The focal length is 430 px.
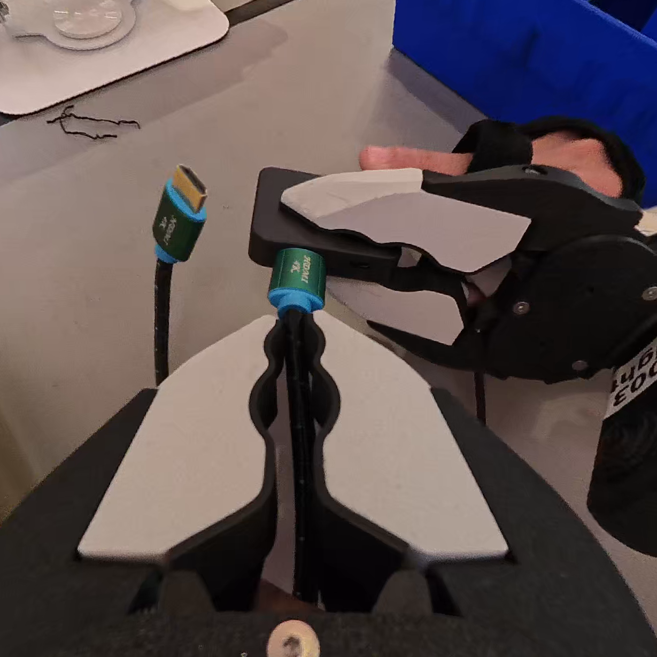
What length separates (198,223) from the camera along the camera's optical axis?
0.147 meters

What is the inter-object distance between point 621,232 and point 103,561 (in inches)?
6.97

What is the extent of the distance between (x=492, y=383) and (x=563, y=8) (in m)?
0.236

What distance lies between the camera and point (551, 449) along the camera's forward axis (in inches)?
10.07

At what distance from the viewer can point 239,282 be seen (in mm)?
293

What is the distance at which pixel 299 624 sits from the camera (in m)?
0.050

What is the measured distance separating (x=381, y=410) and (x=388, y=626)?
0.043 metres

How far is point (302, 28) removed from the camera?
428mm

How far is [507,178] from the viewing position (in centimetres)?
15.0

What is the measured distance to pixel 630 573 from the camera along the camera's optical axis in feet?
0.749

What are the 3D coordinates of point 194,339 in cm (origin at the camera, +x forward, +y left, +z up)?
(27.1, 8.7, -0.8)

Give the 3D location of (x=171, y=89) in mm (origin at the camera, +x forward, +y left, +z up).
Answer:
(379, 139, 207)

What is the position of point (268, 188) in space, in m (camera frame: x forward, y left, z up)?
(0.184, 0.026, 0.058)

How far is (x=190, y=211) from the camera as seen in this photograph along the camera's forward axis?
13.5 centimetres

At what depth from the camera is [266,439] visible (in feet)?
0.264
